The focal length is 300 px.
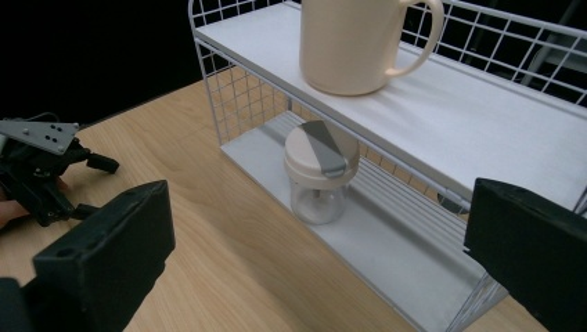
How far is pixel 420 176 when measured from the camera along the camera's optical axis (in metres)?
0.210

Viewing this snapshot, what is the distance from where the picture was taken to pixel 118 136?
0.537 m

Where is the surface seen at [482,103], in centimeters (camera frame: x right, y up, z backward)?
(15.7, 5.2, -24.8)

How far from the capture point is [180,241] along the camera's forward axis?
1.277 feet

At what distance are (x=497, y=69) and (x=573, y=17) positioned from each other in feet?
1.609

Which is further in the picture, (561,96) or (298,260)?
(561,96)

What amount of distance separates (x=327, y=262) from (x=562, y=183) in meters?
0.245

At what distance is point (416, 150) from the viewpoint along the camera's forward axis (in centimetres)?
21.0

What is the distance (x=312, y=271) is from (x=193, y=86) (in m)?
0.478

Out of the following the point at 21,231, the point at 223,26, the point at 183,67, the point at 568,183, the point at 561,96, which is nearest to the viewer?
the point at 568,183

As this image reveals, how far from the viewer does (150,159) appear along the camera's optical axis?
0.493 m

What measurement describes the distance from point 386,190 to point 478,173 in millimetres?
230

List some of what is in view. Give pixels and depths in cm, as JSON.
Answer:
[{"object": "small lidded jar", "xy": [319, 170], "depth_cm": 29.8}]

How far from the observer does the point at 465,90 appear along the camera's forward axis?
0.858 ft

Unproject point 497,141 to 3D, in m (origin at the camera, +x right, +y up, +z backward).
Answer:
(0.147, 0.017, -0.215)

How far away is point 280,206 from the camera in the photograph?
42.5 centimetres

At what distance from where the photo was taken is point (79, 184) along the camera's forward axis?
1.504ft

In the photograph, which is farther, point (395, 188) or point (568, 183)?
point (395, 188)
